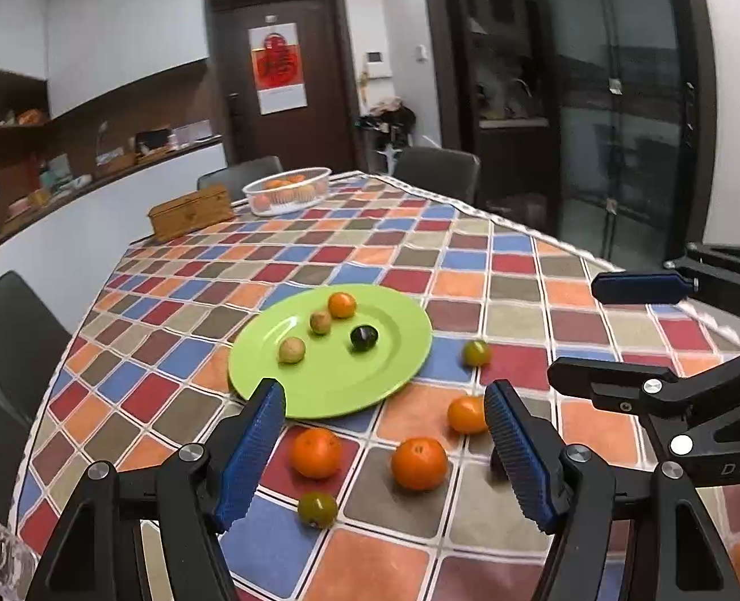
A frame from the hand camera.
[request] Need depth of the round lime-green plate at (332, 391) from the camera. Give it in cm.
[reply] The camera is 31.6 centimetres from the round lime-green plate at (332, 391).
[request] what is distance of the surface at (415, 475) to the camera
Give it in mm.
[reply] About 211 millimetres.
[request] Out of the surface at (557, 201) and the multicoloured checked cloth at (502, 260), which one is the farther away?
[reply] Probably the surface at (557, 201).
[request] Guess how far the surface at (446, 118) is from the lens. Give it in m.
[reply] Roughly 1.832 metres from the viewpoint.
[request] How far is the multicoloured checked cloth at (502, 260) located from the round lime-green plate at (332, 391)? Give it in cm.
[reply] Just about 33.6 centimetres.
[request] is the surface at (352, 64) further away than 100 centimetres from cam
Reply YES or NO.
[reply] YES
